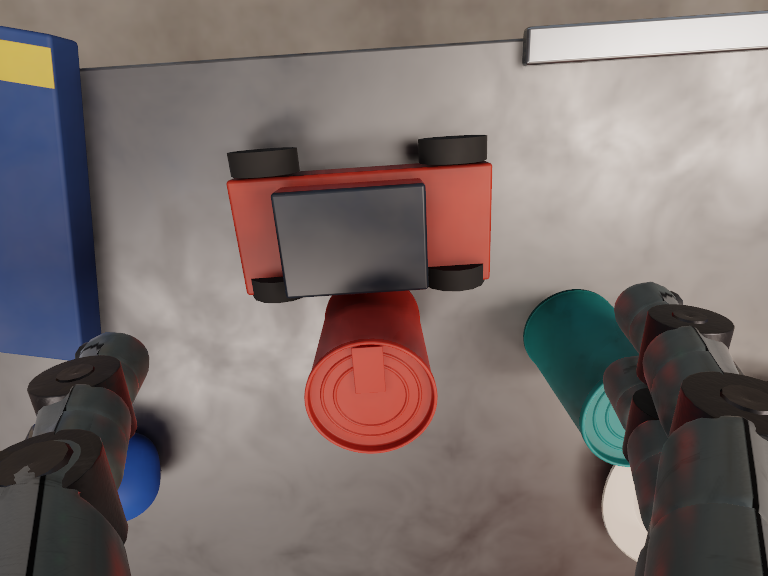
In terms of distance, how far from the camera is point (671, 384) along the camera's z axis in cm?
7.9

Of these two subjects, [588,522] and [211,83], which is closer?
[211,83]

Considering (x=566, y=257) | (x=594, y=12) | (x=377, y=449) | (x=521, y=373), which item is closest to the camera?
(x=377, y=449)

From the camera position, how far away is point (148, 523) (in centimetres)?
34.6

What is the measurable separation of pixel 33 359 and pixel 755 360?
0.49m

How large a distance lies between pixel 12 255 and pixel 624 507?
0.44 metres

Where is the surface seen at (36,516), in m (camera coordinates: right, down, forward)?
(-0.049, 0.032, 0.062)

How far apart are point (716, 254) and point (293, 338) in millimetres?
274

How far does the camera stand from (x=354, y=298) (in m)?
0.24

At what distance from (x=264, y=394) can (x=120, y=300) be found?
11.1 centimetres

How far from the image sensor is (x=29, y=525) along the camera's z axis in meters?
0.06

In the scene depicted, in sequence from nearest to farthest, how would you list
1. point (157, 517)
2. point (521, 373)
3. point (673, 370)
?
point (673, 370) < point (521, 373) < point (157, 517)

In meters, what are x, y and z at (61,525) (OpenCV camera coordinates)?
(-0.045, 0.033, 0.062)

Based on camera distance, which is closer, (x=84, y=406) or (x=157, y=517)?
(x=84, y=406)

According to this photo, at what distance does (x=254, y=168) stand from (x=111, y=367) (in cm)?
13.6

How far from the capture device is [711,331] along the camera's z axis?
0.297 feet

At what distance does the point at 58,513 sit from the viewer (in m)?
0.06

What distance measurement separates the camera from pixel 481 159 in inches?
8.75

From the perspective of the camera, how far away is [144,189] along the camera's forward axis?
25.4cm

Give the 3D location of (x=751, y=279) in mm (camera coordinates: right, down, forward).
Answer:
(236, -5, 281)

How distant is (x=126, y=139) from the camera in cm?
24.4

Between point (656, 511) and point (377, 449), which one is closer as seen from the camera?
point (656, 511)

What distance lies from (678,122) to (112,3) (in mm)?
1143
